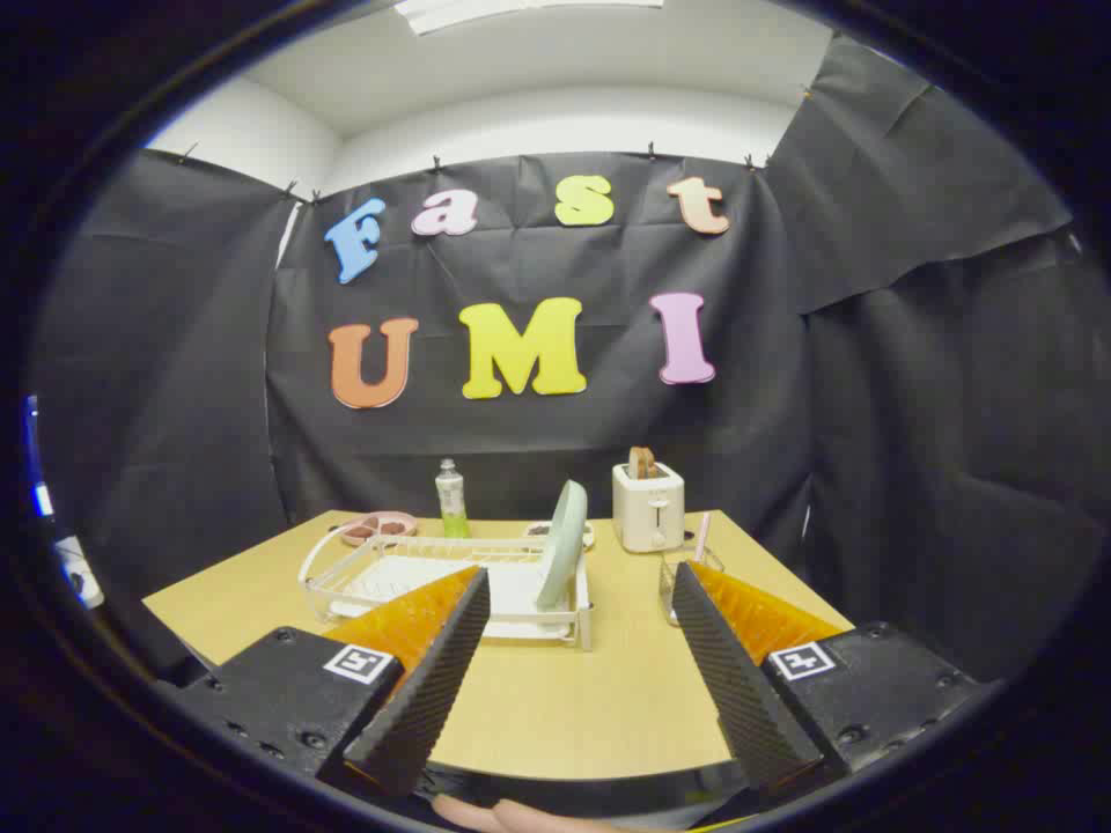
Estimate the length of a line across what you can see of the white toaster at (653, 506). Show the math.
Actual size ≈ 13.4 cm
Endpoints: (614, 508), (684, 505)
Apparent size = sqrt((684 - 614)^2 + (508 - 505)^2) = 70 px
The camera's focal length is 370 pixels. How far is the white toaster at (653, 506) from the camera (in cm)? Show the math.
Distance from the camera = focal length * actual size / apparent size = 370 * 13.4 / 70 = 70.8 cm
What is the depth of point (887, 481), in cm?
63.2
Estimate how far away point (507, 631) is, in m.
0.40
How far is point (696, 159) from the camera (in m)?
0.96
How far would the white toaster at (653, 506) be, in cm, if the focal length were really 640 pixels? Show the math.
Distance from the camera = focal length * actual size / apparent size = 640 * 13.4 / 70 = 122.5 cm
